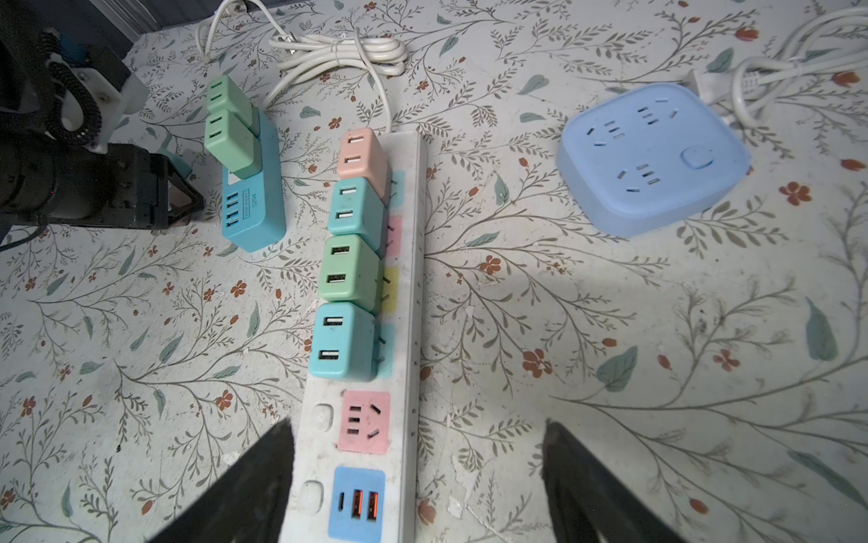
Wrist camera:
Question: Tracing a straight line with your finger from the long white strip at [412, 282] toward the small blue strip at [256, 211], do you move left or right?
Answer: left

Question: Spin the picture a full turn in its own plane. Which side of the pale blue socket block at [652, 155] is the long white strip at [412, 282] on then, left or right?
Answer: left

Question: If image x increased to the left instead, would the x of the pale blue socket block at [652, 155] minus the x of the small blue strip at [256, 211] be negative or positive?
Answer: negative

Question: If a scanner read this picture from top to bottom, which of the pale blue socket block at [652, 155] or the long white strip at [412, 282] would get scanned first?
Answer: the pale blue socket block

